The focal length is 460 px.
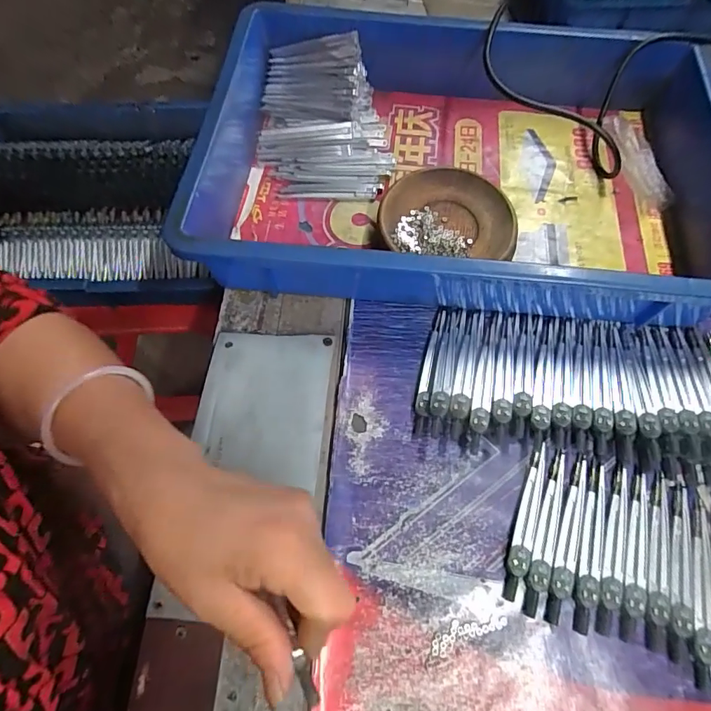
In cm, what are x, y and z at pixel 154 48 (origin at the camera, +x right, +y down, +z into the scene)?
(-64.5, -99.8, 151.4)

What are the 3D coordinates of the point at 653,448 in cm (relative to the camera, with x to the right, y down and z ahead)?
(21.5, 6.6, 31.8)

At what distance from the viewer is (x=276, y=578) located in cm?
21.0

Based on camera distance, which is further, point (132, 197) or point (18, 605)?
point (132, 197)

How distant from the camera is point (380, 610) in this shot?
301mm

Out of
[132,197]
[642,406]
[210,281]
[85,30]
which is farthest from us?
[85,30]

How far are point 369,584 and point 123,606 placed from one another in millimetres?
210

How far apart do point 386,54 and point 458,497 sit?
429 mm

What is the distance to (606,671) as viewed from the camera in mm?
282

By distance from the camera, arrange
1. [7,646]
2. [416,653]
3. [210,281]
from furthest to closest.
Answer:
[210,281] → [416,653] → [7,646]

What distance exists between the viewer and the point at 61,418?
0.886 feet

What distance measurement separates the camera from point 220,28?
1408mm

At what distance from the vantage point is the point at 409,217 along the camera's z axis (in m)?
0.39

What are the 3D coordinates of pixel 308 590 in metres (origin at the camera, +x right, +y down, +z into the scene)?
(-0.020, 0.105, 0.210)

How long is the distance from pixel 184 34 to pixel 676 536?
1.78 metres

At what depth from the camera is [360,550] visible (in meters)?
0.32

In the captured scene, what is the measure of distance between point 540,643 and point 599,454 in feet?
0.43

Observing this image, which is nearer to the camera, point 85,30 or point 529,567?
point 529,567

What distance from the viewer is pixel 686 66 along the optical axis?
397 millimetres

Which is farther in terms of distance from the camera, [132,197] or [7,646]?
[132,197]

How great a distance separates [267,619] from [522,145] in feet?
1.48

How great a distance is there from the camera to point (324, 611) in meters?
0.21

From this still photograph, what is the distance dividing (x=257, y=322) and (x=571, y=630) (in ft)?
1.03
